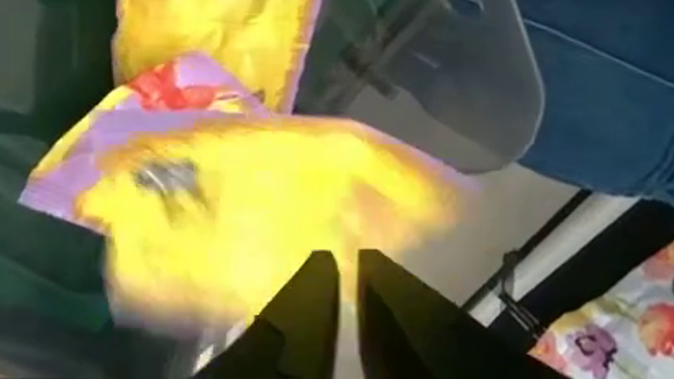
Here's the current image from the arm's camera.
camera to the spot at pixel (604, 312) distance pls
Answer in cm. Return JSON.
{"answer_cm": 170.5}
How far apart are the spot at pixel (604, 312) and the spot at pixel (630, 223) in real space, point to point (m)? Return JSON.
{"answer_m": 0.373}
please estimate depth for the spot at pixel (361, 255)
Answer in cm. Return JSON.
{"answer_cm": 10.2}
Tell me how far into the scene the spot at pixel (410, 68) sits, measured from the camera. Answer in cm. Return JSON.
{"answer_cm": 20.7}
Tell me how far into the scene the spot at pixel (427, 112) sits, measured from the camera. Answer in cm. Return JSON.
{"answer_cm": 20.2}
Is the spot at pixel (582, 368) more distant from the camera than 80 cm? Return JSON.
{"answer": true}
